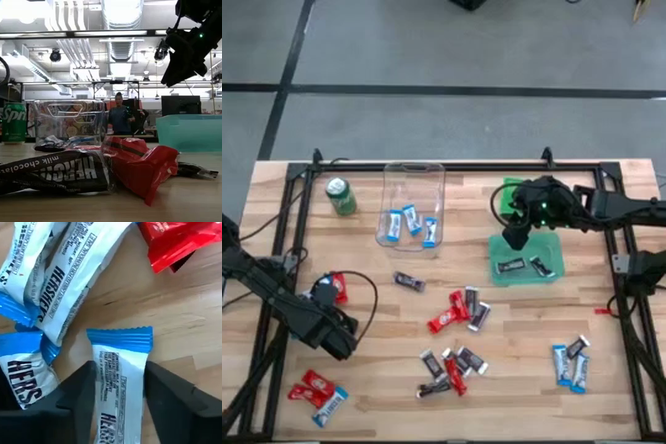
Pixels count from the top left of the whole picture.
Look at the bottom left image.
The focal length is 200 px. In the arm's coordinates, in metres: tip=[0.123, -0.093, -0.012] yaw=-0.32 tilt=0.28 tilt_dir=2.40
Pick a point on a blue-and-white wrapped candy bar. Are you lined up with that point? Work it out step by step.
Blue-and-white wrapped candy bar: at (118, 375)
Going straight down, the gripper lands at: (120, 369)
Gap right in the picture ≈ 0.001 m
Gap up in the picture ≈ 0.003 m
Picture right, in the arm's axes = (cos(yaw), sin(yaw)) = (cos(-0.32), sin(-0.32)) = (0.949, -0.315)
Picture up, in the arm's axes = (-sin(yaw), cos(yaw)) = (0.315, 0.949)
Move = gap right × picture right + gap up × picture up = 0.001 × (0.949, -0.315) + 0.003 × (0.315, 0.949) = (0.002, 0.003) m
Goal = tip + move = (0.123, -0.093) + (0.002, 0.003) = (0.125, -0.090) m
Length of the move = √(0.002² + 0.003²) = 0.004 m
Lined up (within 0.02 m)? 0.004 < 0.02, so yes
